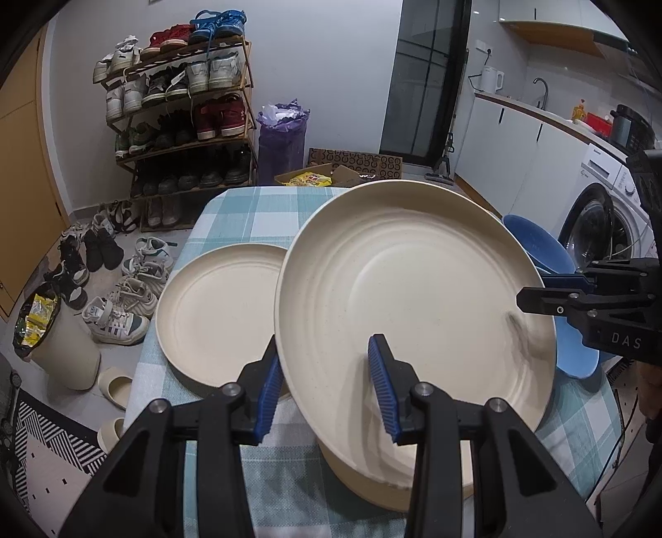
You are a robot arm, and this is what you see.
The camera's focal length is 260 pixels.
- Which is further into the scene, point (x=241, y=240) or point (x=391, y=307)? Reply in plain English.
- Of point (x=241, y=240) and point (x=391, y=307), the one sitting further away is point (x=241, y=240).
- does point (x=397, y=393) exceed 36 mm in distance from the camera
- Yes
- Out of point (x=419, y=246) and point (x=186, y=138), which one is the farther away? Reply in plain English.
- Comparing point (x=186, y=138) and point (x=419, y=246), the more distant object is point (x=186, y=138).
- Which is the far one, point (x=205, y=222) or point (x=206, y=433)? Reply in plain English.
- In terms of distance to the camera, between point (x=205, y=222) and point (x=206, y=433) the larger belongs to point (x=205, y=222).
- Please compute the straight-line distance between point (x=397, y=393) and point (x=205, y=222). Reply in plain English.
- distance from point (x=397, y=393) to point (x=205, y=222) is roughly 423 mm
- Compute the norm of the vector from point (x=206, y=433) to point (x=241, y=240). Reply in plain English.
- A string stretched from point (x=206, y=433) to point (x=241, y=240) would measure 345 mm.
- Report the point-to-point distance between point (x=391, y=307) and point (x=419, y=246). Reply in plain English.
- The 3D distance between point (x=391, y=307) and point (x=419, y=246) comes to 53 mm.
